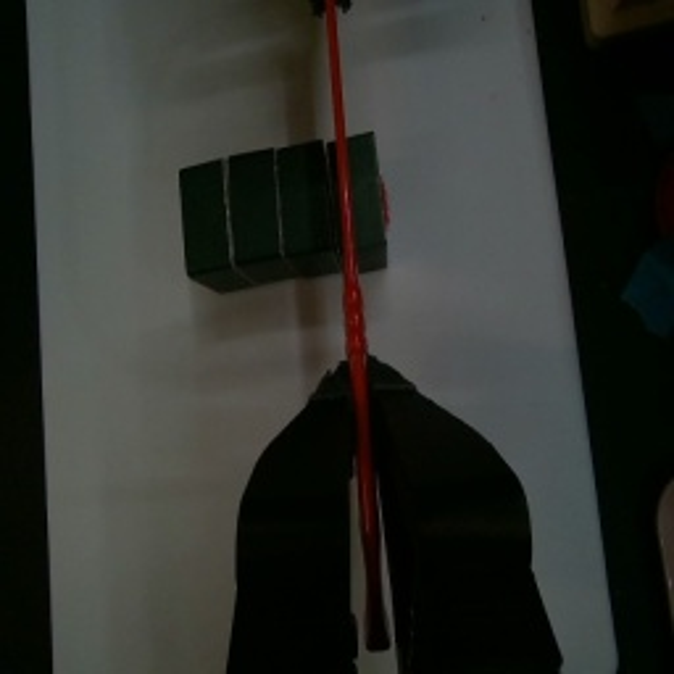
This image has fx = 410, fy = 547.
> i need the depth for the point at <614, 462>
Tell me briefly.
Roughly 7.2 inches from the viewpoint.
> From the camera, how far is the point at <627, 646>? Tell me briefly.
Estimated at 7.0 inches.
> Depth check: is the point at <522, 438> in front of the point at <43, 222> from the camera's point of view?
Yep.
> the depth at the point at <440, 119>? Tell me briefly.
Roughly 8.0 inches.
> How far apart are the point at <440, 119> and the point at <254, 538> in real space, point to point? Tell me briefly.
About 7.2 inches.
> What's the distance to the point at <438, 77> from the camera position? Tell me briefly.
8.1 inches.
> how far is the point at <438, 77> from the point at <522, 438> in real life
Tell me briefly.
roughly 5.4 inches
